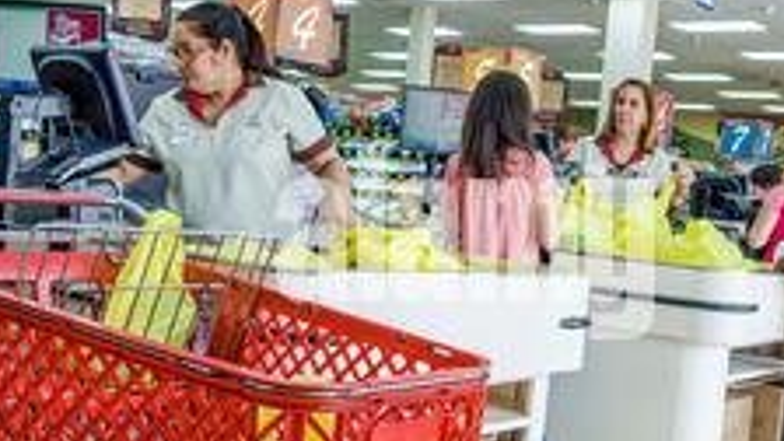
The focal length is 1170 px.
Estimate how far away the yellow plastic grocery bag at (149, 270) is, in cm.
209.8
